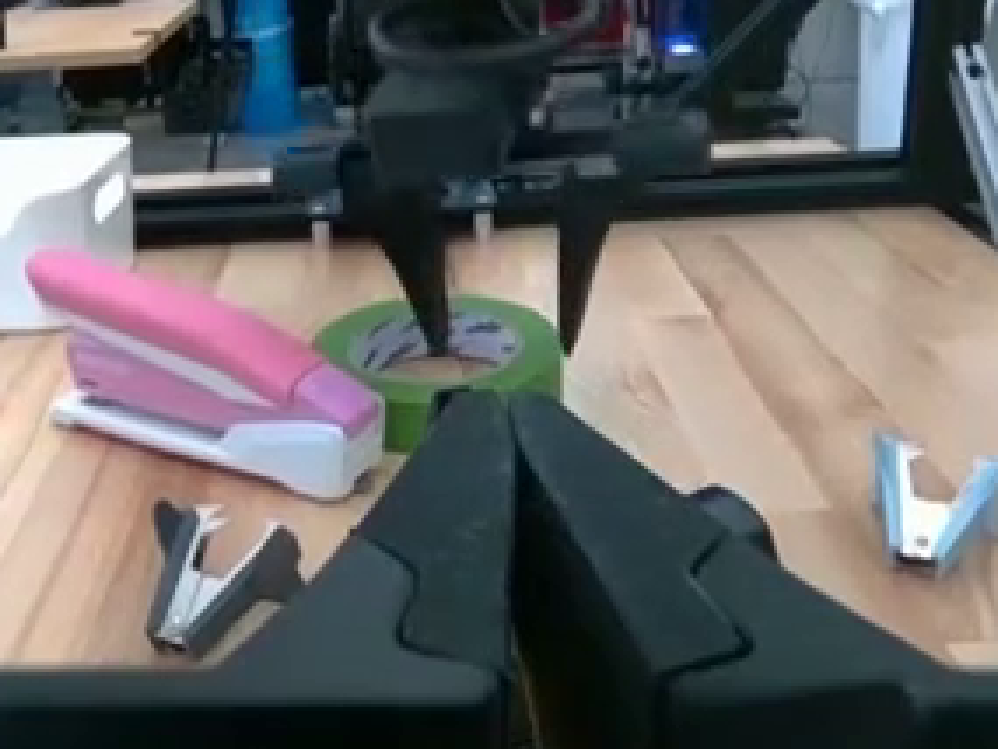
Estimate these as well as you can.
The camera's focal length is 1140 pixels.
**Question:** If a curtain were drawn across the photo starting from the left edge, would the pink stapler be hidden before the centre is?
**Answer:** yes

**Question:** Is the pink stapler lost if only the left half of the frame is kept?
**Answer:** no

